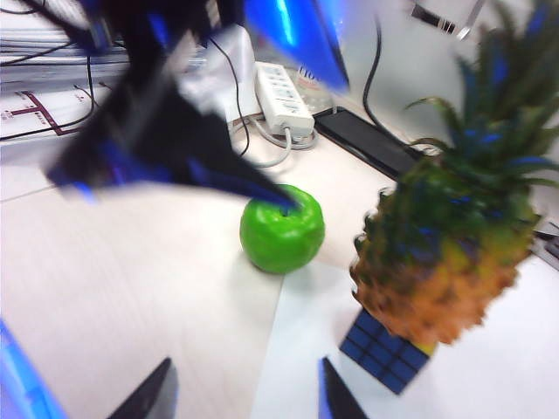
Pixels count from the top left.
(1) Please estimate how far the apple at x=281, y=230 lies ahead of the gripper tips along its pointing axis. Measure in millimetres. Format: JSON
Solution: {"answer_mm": 212}
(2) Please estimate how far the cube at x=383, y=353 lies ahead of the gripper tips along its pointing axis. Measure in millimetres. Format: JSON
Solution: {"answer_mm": 138}
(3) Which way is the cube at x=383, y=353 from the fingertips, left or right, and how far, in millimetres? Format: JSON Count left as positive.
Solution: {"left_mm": -81}
